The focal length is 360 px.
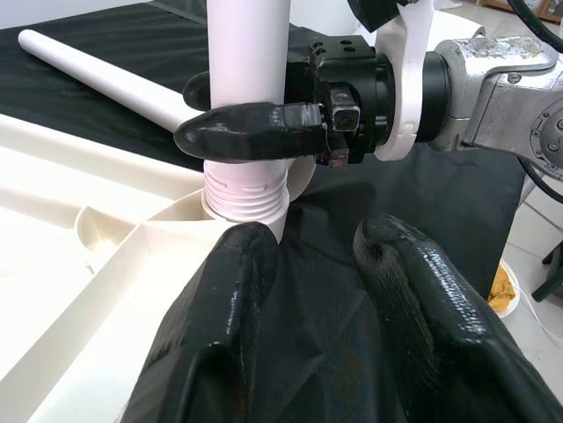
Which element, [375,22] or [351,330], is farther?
[351,330]

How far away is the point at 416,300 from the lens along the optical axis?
6.4 cm

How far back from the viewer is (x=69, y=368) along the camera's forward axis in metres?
0.16

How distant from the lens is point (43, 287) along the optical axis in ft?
0.64

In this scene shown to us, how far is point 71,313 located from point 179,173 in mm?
107

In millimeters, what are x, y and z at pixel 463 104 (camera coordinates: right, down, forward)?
(85, -50, 171)

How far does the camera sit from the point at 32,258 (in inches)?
8.28

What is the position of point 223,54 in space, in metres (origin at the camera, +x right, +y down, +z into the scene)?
(-0.027, -0.067, 0.154)

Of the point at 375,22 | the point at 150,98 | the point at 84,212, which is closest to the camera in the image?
the point at 375,22

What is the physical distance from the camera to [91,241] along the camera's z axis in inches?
8.33

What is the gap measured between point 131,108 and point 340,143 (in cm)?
23.7

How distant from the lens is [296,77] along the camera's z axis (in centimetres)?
18.9

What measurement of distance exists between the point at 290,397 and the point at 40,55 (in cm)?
41.4

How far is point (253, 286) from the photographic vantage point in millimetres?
70

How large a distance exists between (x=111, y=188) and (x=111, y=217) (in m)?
0.04

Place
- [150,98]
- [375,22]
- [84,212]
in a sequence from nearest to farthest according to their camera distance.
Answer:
1. [375,22]
2. [84,212]
3. [150,98]

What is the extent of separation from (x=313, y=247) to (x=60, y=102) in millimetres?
282

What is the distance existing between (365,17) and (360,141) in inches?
2.14

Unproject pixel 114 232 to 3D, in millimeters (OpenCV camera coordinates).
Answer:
(-103, 14, 214)

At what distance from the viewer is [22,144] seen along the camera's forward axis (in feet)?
0.84

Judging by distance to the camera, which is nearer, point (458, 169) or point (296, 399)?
point (296, 399)

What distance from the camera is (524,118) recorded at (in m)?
0.17

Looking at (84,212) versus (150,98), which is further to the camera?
(150,98)
